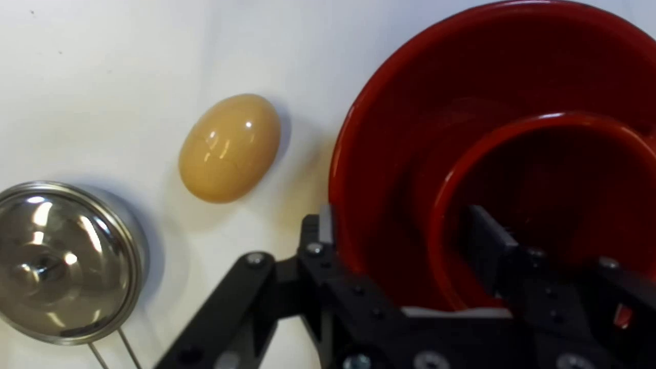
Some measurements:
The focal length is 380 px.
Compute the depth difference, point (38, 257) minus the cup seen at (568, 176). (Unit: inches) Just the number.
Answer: 1.1
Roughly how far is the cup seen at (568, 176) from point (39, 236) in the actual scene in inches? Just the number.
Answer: 10.8
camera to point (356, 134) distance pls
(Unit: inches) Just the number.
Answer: 6.5
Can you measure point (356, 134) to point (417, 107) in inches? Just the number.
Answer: 1.8
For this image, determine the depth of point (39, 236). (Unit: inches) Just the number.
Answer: 8.1
